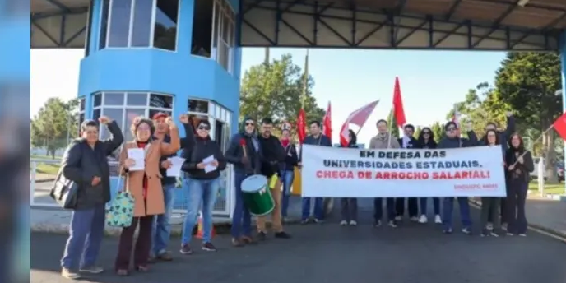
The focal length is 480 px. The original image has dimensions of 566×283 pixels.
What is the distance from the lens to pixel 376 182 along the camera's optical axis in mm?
8386

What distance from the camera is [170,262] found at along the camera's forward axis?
627cm

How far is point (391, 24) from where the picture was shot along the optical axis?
16819mm

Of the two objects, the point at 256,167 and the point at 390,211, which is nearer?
the point at 256,167

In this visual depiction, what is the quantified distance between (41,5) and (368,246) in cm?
1423

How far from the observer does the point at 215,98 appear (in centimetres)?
1411

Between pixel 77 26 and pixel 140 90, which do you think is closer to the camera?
pixel 140 90

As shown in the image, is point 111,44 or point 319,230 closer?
point 319,230

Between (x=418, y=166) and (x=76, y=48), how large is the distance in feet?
46.5

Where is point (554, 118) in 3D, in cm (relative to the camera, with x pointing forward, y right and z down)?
(2723, 1605, -137)

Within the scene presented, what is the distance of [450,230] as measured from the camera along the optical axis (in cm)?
820

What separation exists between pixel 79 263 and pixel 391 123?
237 inches

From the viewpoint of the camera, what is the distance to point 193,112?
1338cm

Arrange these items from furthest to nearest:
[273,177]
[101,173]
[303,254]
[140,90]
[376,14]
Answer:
[376,14]
[140,90]
[273,177]
[303,254]
[101,173]

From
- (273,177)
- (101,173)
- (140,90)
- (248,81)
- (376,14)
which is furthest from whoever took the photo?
(248,81)

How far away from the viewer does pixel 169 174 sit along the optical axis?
6.33 meters

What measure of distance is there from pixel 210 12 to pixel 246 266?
9.80 meters

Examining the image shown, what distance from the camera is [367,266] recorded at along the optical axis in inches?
228

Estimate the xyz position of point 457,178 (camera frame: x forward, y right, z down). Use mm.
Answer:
(8107, 3011, 644)

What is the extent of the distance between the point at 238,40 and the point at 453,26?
25.6 feet

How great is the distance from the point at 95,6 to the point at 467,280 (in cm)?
1222

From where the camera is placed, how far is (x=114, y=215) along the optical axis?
5.49 metres

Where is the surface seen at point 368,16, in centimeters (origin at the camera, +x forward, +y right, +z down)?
(1694, 308, -450)
